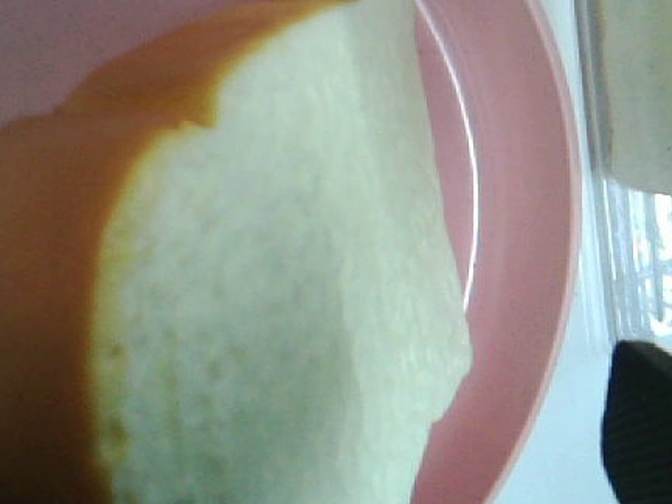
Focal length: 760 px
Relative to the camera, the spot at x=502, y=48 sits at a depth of 182 millimeters.
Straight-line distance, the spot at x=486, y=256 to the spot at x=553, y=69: 55 millimeters.
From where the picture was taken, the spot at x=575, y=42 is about 222 millimeters away.
